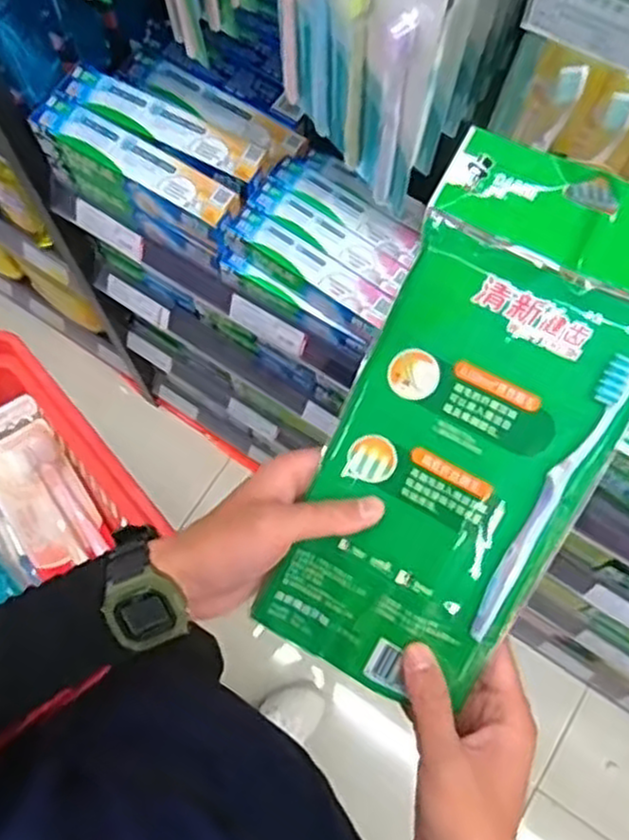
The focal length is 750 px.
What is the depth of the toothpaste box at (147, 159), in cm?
75.2
